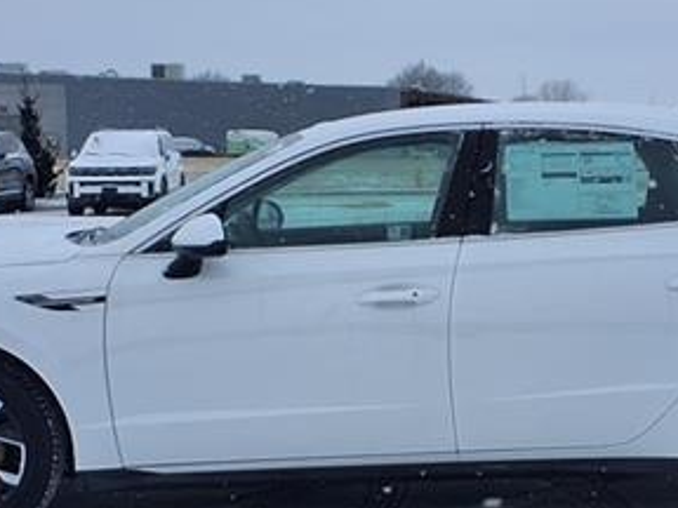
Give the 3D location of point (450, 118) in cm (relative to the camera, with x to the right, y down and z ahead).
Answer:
(39, -47, 636)

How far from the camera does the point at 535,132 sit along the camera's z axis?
20.6 feet

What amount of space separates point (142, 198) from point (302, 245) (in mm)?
25451

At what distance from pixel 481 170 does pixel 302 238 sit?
65 cm

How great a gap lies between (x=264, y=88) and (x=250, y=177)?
51.3 m

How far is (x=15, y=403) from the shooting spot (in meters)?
6.13

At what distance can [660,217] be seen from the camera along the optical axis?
20.3 feet

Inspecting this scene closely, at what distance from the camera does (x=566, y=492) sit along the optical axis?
22.6 ft

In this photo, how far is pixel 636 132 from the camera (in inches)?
248

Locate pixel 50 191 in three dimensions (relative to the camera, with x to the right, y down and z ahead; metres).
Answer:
(-6.55, -1.41, 41.98)

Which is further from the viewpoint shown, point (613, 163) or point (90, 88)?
point (90, 88)

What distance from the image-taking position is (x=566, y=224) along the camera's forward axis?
20.3ft

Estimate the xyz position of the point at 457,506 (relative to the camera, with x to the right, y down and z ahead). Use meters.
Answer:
(0.44, 0.93, 6.68)

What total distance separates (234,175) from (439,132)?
721mm

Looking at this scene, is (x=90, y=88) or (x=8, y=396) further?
(x=90, y=88)

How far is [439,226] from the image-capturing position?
6179 mm

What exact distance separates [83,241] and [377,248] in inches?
43.5

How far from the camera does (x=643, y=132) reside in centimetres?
631

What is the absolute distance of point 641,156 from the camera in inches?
247

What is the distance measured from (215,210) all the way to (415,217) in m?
0.68
